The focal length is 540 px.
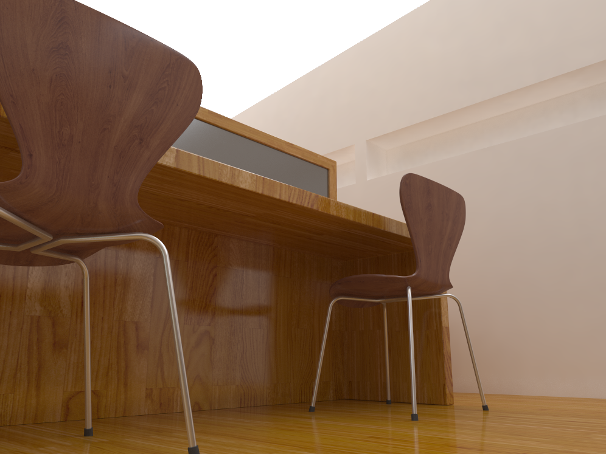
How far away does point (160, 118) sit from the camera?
929 millimetres

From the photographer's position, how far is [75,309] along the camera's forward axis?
1423 millimetres

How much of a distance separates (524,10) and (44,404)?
8.98 ft

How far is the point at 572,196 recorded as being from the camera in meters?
2.42

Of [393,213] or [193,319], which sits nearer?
[193,319]

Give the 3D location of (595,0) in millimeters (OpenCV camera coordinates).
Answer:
(1357, -1050, 2506)

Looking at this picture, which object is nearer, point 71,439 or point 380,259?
point 71,439

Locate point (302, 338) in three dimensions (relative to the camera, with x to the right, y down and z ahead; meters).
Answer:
(0.00, 0.42, 2.03)

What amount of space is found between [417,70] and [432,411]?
213cm

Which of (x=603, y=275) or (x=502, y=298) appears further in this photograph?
(x=502, y=298)

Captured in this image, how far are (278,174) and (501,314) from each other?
50.1 inches

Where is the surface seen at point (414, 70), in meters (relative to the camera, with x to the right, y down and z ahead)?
(0.65, -0.92, 3.16)

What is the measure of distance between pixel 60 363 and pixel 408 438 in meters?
0.88

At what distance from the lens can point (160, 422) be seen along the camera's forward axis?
134 centimetres

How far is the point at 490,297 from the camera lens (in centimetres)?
260

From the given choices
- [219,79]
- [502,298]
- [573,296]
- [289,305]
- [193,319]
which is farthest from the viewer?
[219,79]

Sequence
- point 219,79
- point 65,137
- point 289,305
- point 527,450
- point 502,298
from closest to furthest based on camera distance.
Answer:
point 65,137 → point 527,450 → point 289,305 → point 502,298 → point 219,79

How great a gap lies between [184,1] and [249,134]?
303cm

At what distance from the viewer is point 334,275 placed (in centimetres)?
223

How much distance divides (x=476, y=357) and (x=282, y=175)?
1.31 m

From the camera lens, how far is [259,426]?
126 centimetres

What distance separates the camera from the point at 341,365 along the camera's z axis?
2.17 m

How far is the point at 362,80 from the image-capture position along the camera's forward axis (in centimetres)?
342
